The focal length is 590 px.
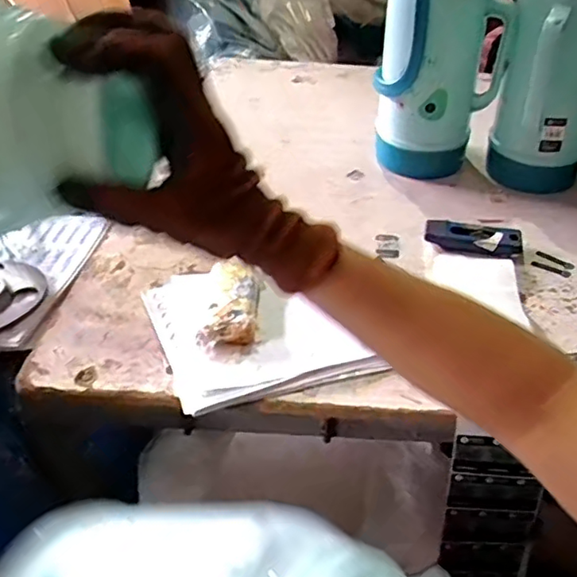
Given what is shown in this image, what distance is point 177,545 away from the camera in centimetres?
40.7

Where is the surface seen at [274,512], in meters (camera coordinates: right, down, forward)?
(-0.008, 0.145, 0.388)

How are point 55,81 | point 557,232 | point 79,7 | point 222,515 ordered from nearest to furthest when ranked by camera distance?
point 55,81 → point 222,515 → point 557,232 → point 79,7

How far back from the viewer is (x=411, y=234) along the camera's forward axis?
0.840 metres

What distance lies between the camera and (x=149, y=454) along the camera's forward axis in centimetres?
73.0

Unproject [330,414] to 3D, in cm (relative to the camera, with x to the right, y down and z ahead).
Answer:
(4.4, 13.0, 60.9)

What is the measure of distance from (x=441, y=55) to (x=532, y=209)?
10.89 inches

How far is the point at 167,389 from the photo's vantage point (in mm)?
627

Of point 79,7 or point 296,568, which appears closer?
point 296,568

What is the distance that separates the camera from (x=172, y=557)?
0.405 meters

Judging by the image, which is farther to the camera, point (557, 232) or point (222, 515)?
point (557, 232)

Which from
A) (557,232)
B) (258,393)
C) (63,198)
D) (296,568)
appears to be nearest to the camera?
(63,198)

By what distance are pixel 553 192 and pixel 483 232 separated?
0.694 feet

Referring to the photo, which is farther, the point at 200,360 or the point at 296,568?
the point at 200,360

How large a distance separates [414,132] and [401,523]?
1.958 ft

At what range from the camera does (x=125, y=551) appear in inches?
16.65

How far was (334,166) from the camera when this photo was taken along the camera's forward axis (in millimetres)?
1017

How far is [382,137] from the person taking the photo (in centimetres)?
99.1

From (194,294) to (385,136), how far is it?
18.83 inches

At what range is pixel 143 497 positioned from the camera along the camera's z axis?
0.717 metres

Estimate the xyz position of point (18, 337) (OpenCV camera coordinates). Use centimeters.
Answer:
(-29.4, 5.4, 69.2)

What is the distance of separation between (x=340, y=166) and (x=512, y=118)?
29.5 centimetres

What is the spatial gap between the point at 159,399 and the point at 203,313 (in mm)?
105
